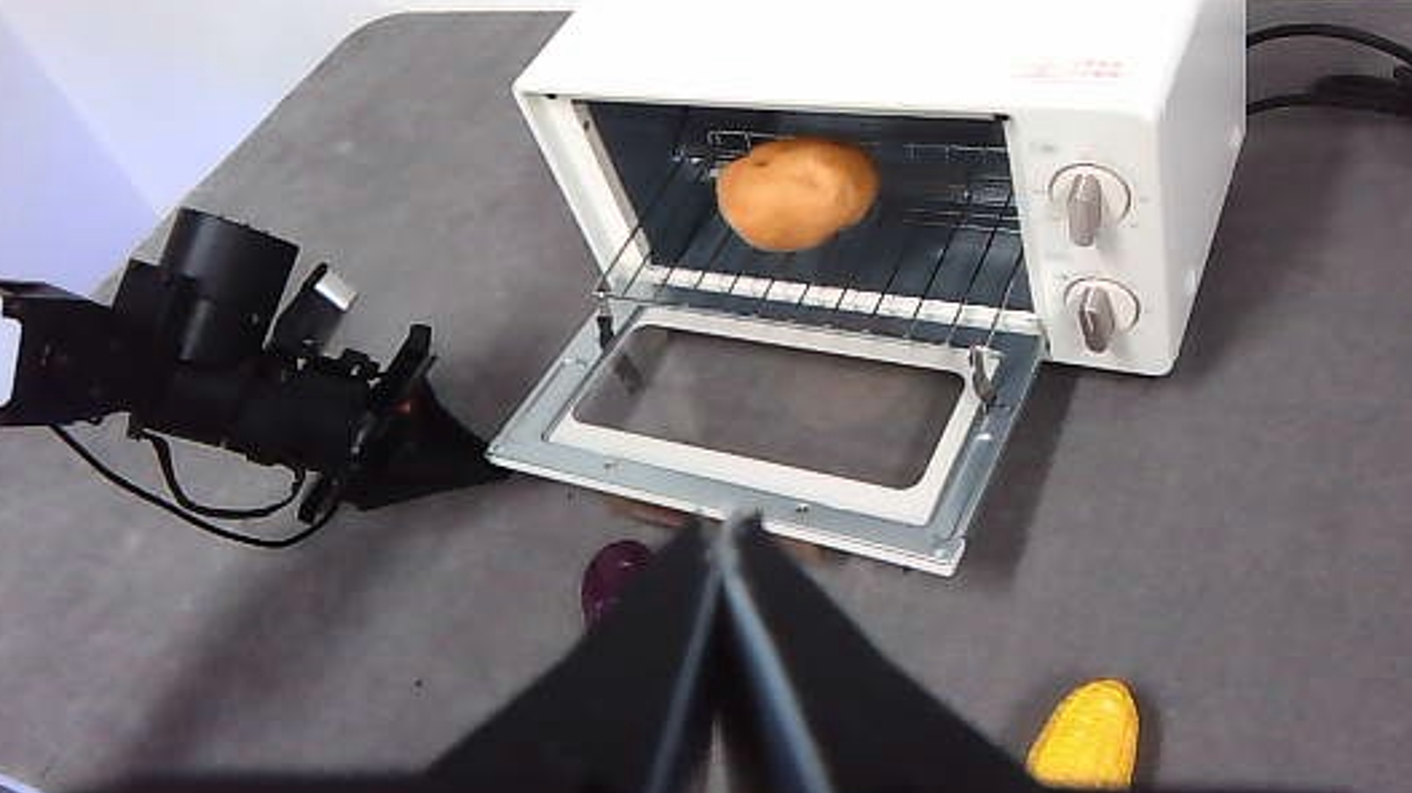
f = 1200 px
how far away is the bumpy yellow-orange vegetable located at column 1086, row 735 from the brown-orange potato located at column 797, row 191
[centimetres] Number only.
31.1
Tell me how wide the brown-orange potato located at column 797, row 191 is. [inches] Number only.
2.5
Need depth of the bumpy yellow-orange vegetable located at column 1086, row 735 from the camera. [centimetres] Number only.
51.0
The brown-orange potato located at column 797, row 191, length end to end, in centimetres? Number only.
9.1
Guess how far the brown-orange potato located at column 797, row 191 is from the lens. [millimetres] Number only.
665
